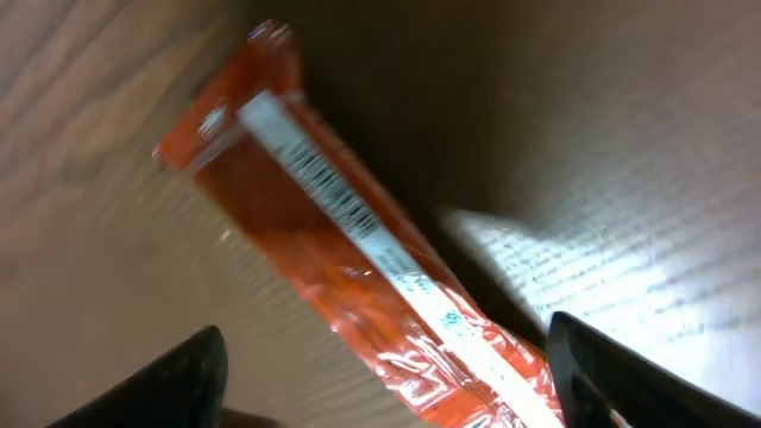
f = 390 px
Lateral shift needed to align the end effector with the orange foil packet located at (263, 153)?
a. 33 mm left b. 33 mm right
a. 33 mm left
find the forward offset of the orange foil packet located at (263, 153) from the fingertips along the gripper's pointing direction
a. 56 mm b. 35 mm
b. 35 mm
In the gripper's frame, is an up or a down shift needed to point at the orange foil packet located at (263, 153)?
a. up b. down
a. up
